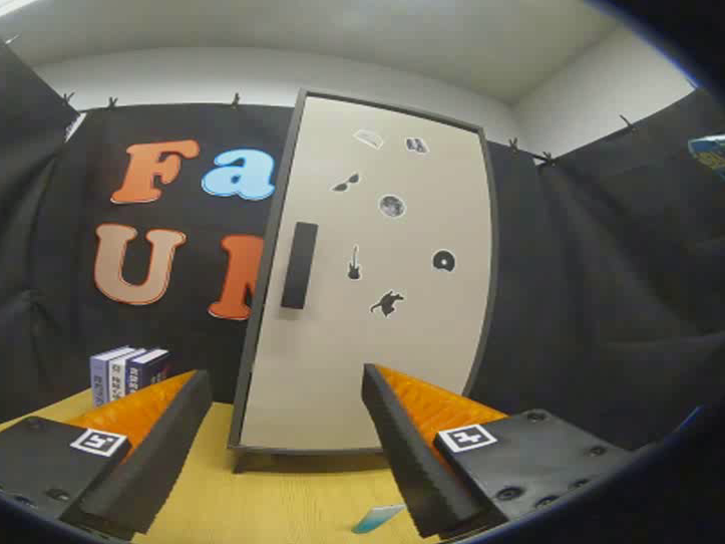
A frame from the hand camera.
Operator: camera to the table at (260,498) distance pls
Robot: Approximately 43.7 centimetres
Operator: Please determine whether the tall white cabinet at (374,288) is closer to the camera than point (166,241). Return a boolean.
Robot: True
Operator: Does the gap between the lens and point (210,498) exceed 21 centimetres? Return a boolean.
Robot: True
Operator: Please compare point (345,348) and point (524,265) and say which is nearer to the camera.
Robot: Point (345,348)
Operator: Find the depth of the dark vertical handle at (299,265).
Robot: Approximately 46.8 centimetres
